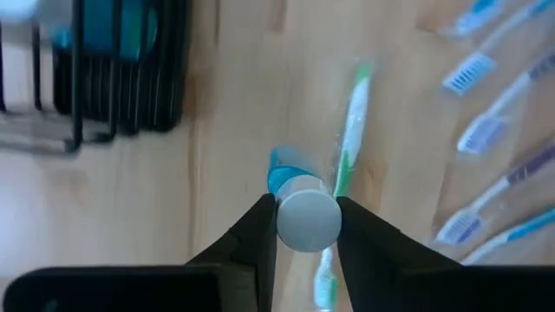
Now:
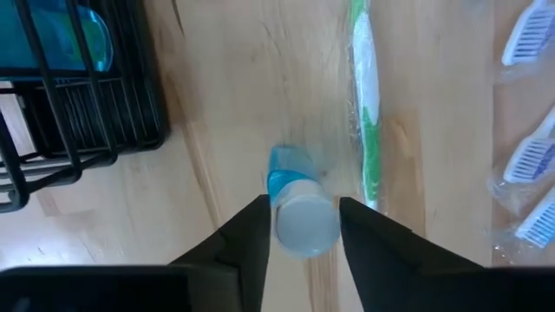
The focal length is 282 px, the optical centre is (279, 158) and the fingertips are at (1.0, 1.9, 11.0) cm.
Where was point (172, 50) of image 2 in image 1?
[203, 57]
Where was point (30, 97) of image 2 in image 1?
[65, 61]
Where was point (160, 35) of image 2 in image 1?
[197, 43]
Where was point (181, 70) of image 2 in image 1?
[206, 76]
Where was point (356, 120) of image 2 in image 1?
[337, 159]
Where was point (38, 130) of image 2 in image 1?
[61, 87]
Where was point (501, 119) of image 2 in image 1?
[446, 190]
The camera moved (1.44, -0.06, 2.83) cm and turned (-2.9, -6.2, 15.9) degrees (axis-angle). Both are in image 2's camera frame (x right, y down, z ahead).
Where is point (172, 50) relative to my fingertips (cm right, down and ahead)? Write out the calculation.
In image 1: (203, 57)
Lens distortion: small
Corrected for the turn = (203, 57) rotated by (2.9, 6.2, -15.9) degrees = (207, 64)
Disparity in x = 207 - 172 = 35 px
Pixels from centre = 207 - 279 = -72 px
Depth = (focal length × move right - pixels from centre × move ahead) / disparity = (282 × 1.44 - (-72) × 2.83) / 35 = (406.08 - (-203.76)) / 35 = 609.84 / 35 = 17.4 cm
Right of the camera = (x - centre x) × depth / focal length = (172 - 279) × 17.4 / 282 = -6.6 cm
Down from the camera = (y - centre y) × depth / focal length = (50 - 158) × 17.4 / 282 = -6.7 cm
Offset = (right, down, depth) - fingertips = (-6.6, -6.7, 17.4) - (1.0, 1.9, 11.0) = (-7.6, -8.6, 6.4) cm
Between the fingers? no
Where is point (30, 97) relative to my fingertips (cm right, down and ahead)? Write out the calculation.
In image 1: (65, 61)
Lens distortion: small
Corrected for the turn = (65, 61) rotated by (2.9, 6.2, -15.9) degrees = (89, 108)
Disparity in x = 89 - 30 = 59 px
Pixels from centre = 89 - 279 = -190 px
Depth = (focal length × move right - pixels from centre × move ahead) / disparity = (282 × 1.44 - (-190) × 2.83) / 59 = (406.08 - (-537.7)) / 59 = 943.78 / 59 = 16.0 cm
Right of the camera ≈ -14.3 cm
Down from the camera ≈ -3.5 cm
Offset = (right, down, depth) - fingertips = (-14.3, -3.5, 16.0) - (1.0, 1.9, 11.0) = (-15.3, -5.4, 5.0) cm
Between the fingers? no
